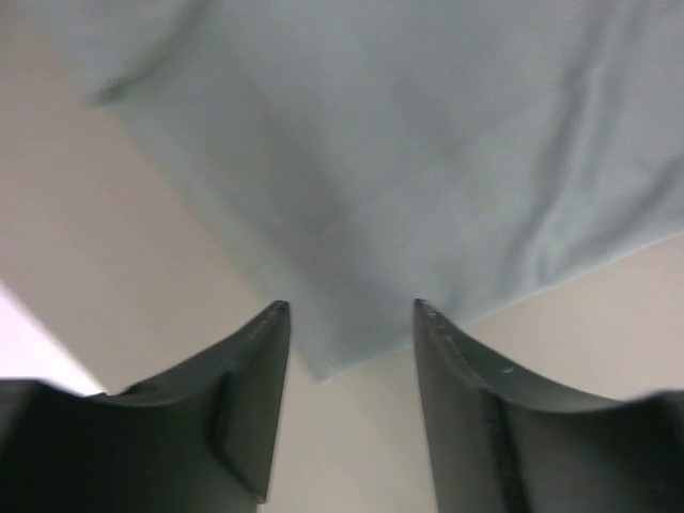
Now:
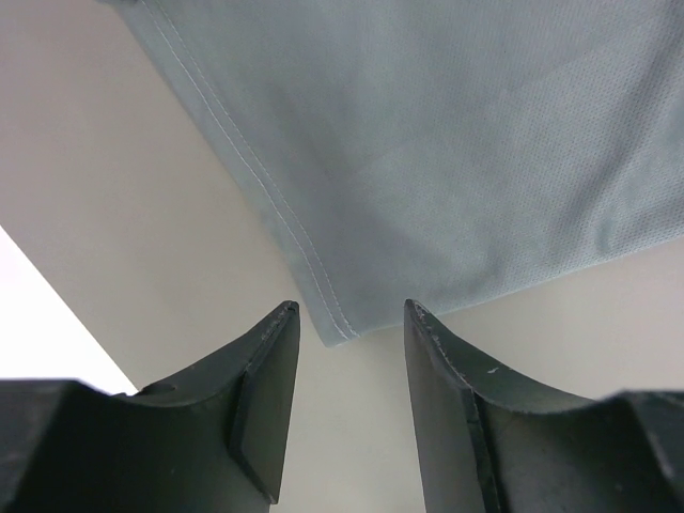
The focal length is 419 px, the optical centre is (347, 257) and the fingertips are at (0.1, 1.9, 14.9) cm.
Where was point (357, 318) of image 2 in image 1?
[339, 357]
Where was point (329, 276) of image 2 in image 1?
[310, 319]
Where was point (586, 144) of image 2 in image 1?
[516, 194]
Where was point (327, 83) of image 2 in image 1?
[296, 153]
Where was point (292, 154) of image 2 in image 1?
[269, 215]
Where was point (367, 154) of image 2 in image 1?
[337, 211]
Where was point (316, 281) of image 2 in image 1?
[299, 324]
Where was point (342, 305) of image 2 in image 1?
[325, 345]
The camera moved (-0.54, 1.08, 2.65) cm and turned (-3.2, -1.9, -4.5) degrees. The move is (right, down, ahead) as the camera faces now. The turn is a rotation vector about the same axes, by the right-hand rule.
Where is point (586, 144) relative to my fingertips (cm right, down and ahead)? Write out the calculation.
Match in image 1: (516, 194)
Lens distortion: small
With the camera's turn undone = (516, 194) rotated by (3.2, 1.9, 4.5) degrees = (540, 183)
Shift in x = 540 - 586 = -46 px
Pixels from centre = 540 - 347 = 193 px
Depth = (focal length * move right - pixels from centre * move ahead) / shift = (419 * (-0.54) - 193 * 2.65) / (-46) = (-226.26 - 511.45) / (-46) = -737.71 / (-46) = 16.0 cm
Right of the camera = (x - centre x) * depth / focal length = (586 - 347) * 16.0 / 419 = 9.1 cm
Down from the camera = (y - centre y) * depth / focal length = (144 - 257) * 16.0 / 419 = -4.3 cm
Offset = (right, down, depth) - fingertips = (9.1, -4.3, 16.0) - (0.1, 1.9, 14.9) = (9.0, -6.2, 1.1) cm
If I closed now, would that point be between the fingertips? no
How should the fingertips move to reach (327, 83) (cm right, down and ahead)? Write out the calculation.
Match in image 1: (296, 153)
Lens distortion: small
With the camera's turn undone = (296, 153) rotated by (3.2, 1.9, 4.5) degrees = (319, 125)
Shift in y = 125 - 83 = 42 px
Pixels from centre = 125 - 257 = -132 px
Depth = (focal length * move down - pixels from centre * move ahead) / shift = (419 * 1.08 - (-132) * 2.65) / 42 = (452.52 - (-349.8)) / 42 = 802.32 / 42 = 19.1 cm
Right of the camera = (x - centre x) * depth / focal length = (327 - 347) * 19.1 / 419 = -0.9 cm
Down from the camera = (y - centre y) * depth / focal length = (83 - 257) * 19.1 / 419 = -7.9 cm
Offset = (right, down, depth) - fingertips = (-0.9, -7.9, 19.1) - (0.1, 1.9, 14.9) = (-1.0, -9.8, 4.2) cm
If I closed now, would that point be between the fingertips? no
